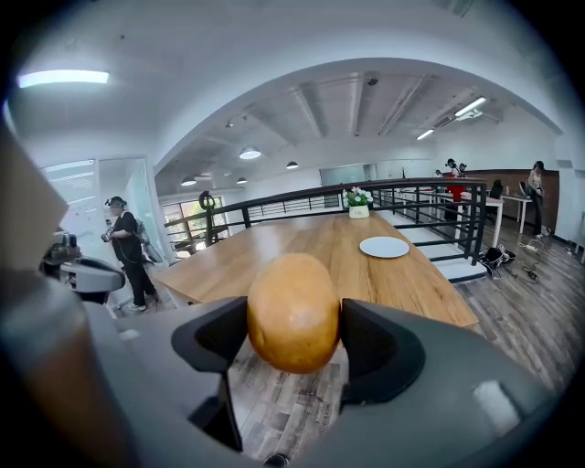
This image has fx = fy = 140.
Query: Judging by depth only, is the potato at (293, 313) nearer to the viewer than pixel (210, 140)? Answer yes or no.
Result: Yes.
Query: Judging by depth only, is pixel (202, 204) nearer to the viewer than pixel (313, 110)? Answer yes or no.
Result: Yes.
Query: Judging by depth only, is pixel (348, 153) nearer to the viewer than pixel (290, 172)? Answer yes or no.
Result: Yes.
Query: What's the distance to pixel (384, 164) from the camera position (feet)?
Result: Approx. 16.6 feet.
